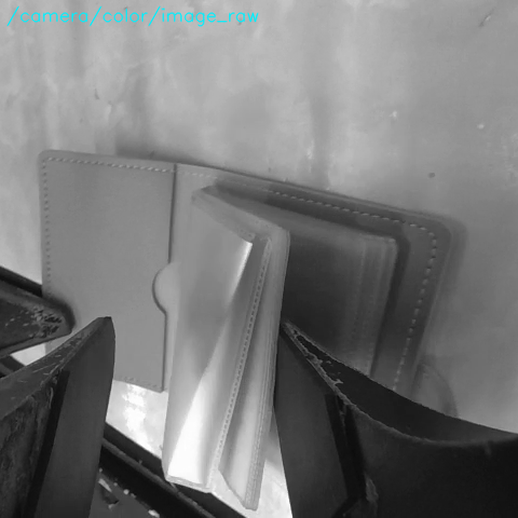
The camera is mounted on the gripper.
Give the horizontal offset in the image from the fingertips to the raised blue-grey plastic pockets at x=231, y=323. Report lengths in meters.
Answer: Just about 0.012m to the right.
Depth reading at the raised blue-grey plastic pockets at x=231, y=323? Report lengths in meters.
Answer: The depth is 0.140m.
